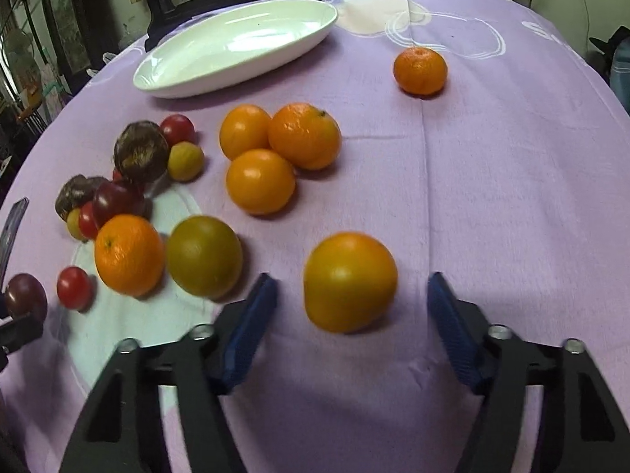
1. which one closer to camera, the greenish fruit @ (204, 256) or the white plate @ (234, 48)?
The greenish fruit is nearer.
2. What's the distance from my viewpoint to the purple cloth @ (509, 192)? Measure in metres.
Somewhere near 0.145 metres.
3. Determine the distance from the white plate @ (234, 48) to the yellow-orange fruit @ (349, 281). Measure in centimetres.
33.1 centimetres
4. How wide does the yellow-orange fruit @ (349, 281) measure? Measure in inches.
Around 1.4 inches across.
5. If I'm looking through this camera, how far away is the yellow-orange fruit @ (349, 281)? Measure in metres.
About 0.094 metres from the camera.
